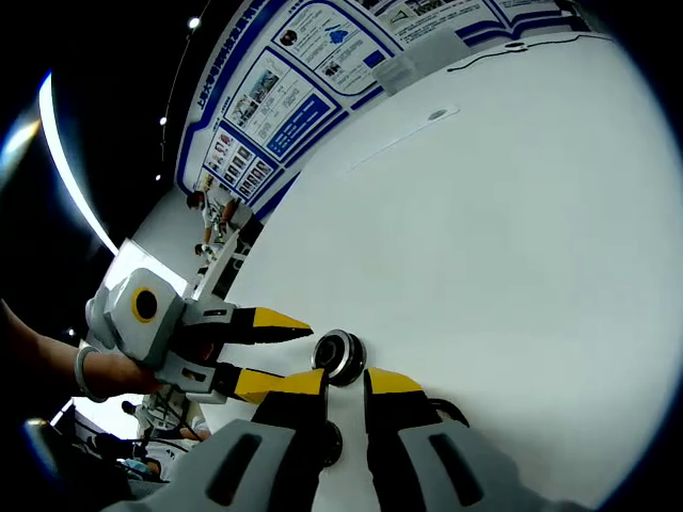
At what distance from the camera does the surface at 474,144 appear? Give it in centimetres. 20.4
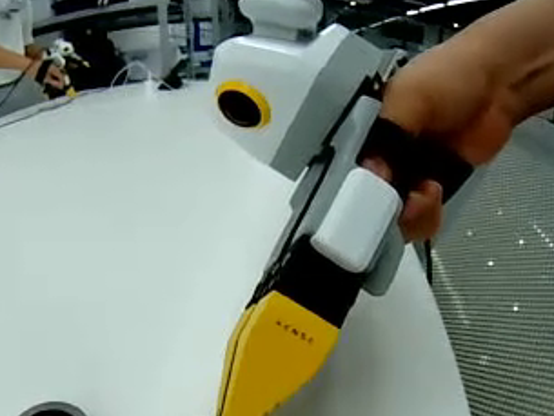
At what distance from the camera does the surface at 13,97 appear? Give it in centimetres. 125.3
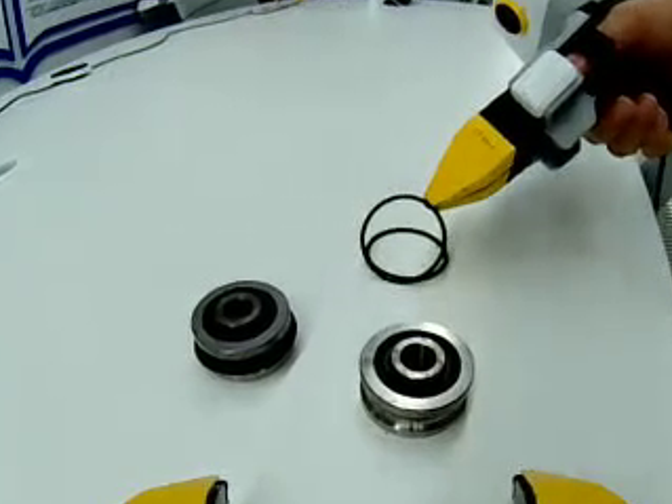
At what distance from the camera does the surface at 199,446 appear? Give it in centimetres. 14.9
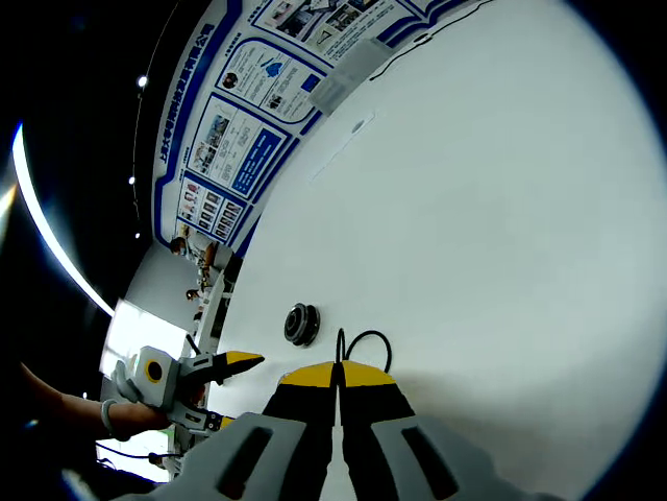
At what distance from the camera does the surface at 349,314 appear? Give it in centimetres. 18.2
